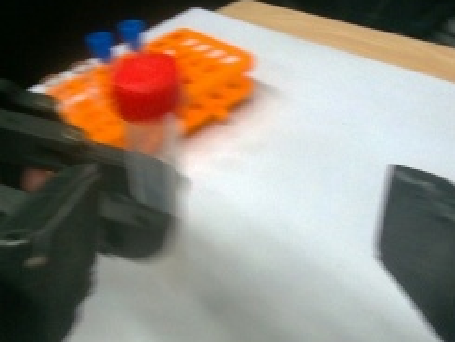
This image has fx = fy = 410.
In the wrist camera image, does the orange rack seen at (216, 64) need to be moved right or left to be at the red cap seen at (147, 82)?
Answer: left
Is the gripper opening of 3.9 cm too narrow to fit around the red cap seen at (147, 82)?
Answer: no
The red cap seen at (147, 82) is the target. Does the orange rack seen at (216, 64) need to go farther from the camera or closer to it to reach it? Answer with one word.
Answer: closer
